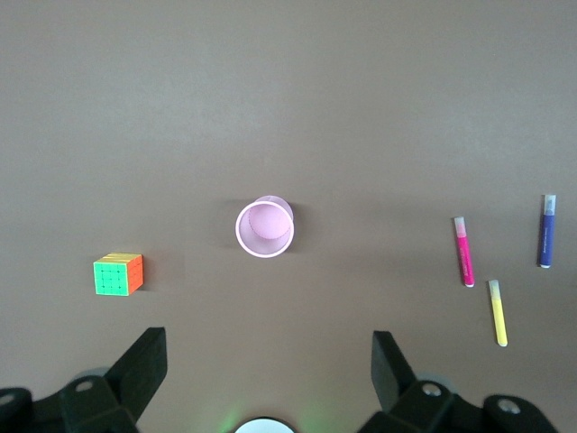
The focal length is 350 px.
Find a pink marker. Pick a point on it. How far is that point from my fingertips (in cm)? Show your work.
Where the fingertips would meet: pixel (268, 352), depth ~ 16.4 cm
Pink marker: pixel (460, 221), depth ~ 61.6 cm
Forward = object depth - fingertip depth = 61.6 - 16.4 = 45.2 cm
Right of the fingertips ~ 31.0 cm
Down from the fingertips ~ -6.0 cm
Straight-line distance = sqrt(forward**2 + right**2 + down**2) = sqrt(45.2**2 + 31.0**2 + (-6.0)**2) = 55.1 cm
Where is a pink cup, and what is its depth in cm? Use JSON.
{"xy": [265, 225], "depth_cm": 62.5}
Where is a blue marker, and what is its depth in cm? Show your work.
Location: (547, 230)
Edges: (545, 267), (550, 195)
Apparent size = sqrt((550 - 545)**2 + (267 - 195)**2) = 72 px
Actual size ~ 12.8 cm
Depth = focal length * actual size / apparent size = 350 * 12.8 / 72 = 62.2 cm
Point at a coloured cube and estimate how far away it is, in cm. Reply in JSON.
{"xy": [119, 270], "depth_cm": 60.1}
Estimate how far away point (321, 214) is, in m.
0.627
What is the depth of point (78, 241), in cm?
65.6
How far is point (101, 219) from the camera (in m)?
0.646
